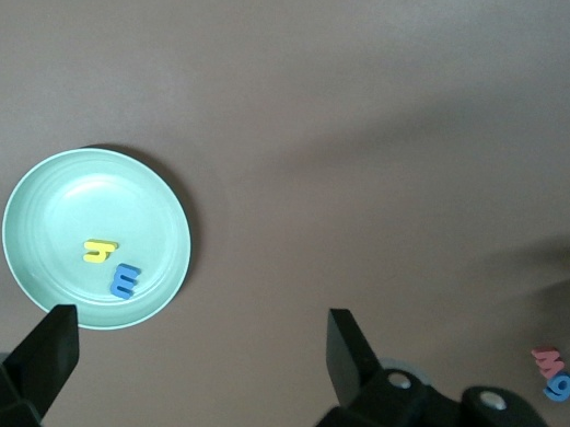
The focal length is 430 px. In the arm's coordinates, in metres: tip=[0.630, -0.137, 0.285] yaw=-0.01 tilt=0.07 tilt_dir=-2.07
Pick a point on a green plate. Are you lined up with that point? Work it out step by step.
Green plate: pixel (36, 214)
Going straight down, the gripper lands at: (230, 185)
Gap right in the picture: about -0.210 m
Gap up in the picture: about -0.026 m
Picture right, in the arm's axes = (cos(yaw), sin(yaw)) = (cos(-0.01), sin(-0.01)) = (1.000, -0.010)
Picture up, in the arm's axes = (-sin(yaw), cos(yaw)) = (0.010, 1.000)
Move = gap right * picture right + gap up * picture up = -0.210 * (1.000, -0.010) + (-0.026) * (0.010, 1.000) = (-0.210, -0.024) m
Target = tip + move = (0.630, -0.137) + (-0.210, -0.024) = (0.420, -0.161) m
Length of the move = sqrt((-0.210)^2 + (-0.024)^2) = 0.211 m
Lined up (within 0.02 m)? 0.211 >= 0.02, so no
